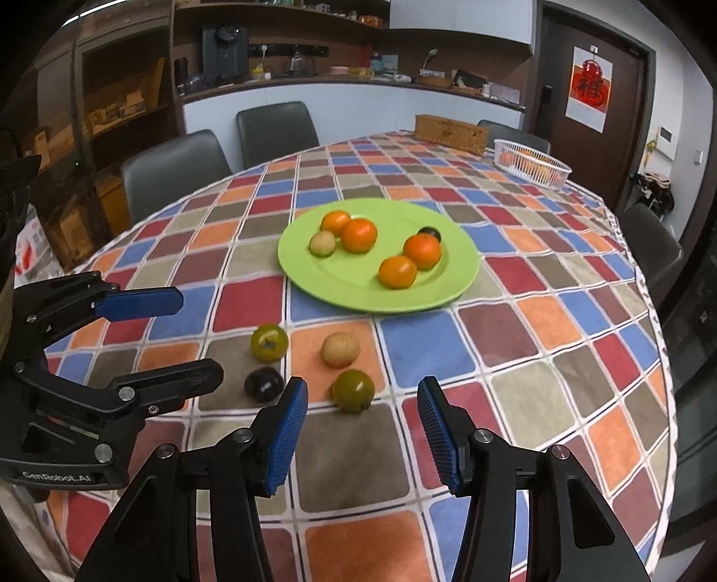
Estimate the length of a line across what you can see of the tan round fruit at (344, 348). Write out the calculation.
True span ≈ 2.9 cm
Edges: (321, 355), (359, 345)
Span in the image = √((359 − 321)² + (355 − 345)²) = 39 px
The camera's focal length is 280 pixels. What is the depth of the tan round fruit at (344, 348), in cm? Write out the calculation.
Depth = focal length × true span ÷ span in the image = 280 × 2.9 ÷ 39 = 20.8 cm
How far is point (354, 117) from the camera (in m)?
1.36
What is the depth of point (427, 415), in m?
0.10
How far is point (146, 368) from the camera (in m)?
0.19
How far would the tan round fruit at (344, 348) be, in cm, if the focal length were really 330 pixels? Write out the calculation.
Depth = focal length × true span ÷ span in the image = 330 × 2.9 ÷ 39 = 24.5 cm
